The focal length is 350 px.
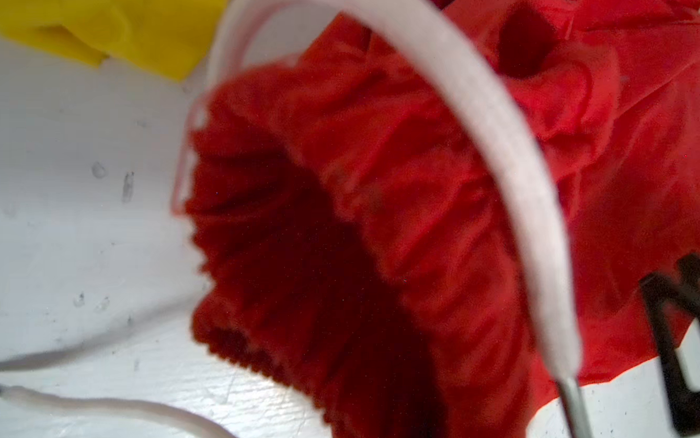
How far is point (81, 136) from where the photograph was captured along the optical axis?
153 mm

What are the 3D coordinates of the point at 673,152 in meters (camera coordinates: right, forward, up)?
(0.301, 0.279, 0.057)

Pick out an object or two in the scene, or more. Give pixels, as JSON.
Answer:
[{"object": "flat white drawstring", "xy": [451, 70]}]

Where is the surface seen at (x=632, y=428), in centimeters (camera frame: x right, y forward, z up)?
(29.5, 33.4, -20.5)

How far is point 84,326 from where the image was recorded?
163 mm

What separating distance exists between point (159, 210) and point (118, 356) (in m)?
0.059

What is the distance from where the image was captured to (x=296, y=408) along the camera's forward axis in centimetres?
20.0

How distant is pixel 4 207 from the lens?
0.150 metres

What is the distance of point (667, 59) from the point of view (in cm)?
24.7

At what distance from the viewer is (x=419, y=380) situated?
0.259ft

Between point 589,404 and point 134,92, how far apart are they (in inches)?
15.63

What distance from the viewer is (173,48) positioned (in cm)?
14.1

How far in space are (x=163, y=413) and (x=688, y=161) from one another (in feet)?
1.452

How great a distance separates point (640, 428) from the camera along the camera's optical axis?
1.116 ft

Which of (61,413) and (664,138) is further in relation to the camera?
(664,138)

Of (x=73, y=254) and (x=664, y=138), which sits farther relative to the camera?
(x=664, y=138)

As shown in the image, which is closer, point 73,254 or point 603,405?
point 73,254

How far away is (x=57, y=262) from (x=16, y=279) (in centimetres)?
1.2
